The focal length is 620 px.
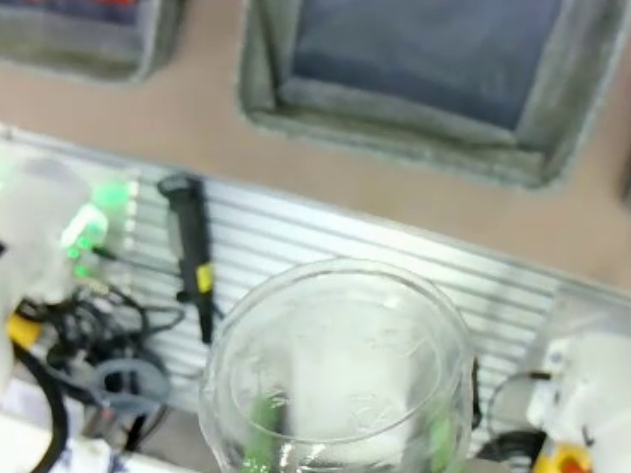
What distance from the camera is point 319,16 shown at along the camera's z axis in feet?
1.720

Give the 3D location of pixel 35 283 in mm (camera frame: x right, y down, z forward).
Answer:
(-352, 56, 738)

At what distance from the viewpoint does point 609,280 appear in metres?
0.620

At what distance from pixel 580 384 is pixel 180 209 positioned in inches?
22.10

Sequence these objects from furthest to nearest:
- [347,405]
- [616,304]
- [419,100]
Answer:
[616,304] > [419,100] > [347,405]

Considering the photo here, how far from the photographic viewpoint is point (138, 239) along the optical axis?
0.836 m

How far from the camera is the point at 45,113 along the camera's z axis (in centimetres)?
61.8

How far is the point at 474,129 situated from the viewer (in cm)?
55.4

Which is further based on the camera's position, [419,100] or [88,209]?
[88,209]

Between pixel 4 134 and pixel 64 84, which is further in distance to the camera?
pixel 4 134

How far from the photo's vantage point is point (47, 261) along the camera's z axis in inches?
29.22

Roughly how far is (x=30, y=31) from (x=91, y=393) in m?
0.630

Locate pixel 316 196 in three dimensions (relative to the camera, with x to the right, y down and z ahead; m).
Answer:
(0.001, -0.040, 0.624)

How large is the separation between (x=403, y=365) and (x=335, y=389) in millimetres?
13

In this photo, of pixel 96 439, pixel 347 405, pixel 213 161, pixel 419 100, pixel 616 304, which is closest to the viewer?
pixel 347 405

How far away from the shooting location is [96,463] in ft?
3.153

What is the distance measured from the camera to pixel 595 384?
2.396 feet

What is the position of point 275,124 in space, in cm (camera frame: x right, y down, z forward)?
(-3.3, -9.2, 51.1)

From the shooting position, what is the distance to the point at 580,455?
84.7 centimetres

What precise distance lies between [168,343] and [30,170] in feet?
1.096

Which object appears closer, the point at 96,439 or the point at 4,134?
the point at 4,134

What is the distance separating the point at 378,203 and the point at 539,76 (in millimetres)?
199

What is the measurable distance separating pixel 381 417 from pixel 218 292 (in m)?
0.793
